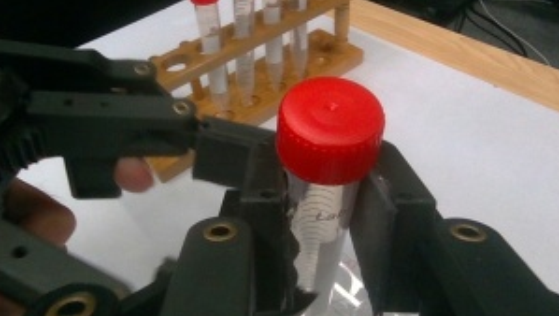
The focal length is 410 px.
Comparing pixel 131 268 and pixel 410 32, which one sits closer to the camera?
pixel 131 268

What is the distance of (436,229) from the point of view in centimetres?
7.0

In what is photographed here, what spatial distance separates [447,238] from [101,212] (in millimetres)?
298

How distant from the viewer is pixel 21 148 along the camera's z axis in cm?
12.2

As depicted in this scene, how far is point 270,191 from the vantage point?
0.065 m

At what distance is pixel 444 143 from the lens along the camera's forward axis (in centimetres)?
33.7

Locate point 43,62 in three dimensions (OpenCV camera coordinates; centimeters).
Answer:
(-7.5, -3.0, 12.8)

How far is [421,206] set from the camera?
7.0 cm

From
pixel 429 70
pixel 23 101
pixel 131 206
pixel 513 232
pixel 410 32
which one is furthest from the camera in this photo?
pixel 410 32

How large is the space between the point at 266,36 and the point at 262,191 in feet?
0.899

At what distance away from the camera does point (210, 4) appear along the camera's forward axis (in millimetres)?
281

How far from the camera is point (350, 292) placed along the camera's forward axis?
0.185m

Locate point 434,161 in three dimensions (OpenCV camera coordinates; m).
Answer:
(0.124, 0.003, 0.325)

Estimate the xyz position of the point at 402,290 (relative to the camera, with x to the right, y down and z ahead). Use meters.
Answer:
(0.024, 0.025, 0.078)

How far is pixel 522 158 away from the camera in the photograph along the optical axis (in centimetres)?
32.1

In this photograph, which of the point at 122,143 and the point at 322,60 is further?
the point at 322,60

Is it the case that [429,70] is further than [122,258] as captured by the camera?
Yes

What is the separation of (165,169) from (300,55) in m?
0.160

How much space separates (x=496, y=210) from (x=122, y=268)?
0.265m

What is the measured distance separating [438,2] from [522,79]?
1.297 metres

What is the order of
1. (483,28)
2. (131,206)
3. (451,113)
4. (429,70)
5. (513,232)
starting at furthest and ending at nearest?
(483,28)
(429,70)
(451,113)
(131,206)
(513,232)

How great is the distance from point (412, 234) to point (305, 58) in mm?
323

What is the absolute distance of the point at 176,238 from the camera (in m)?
0.293
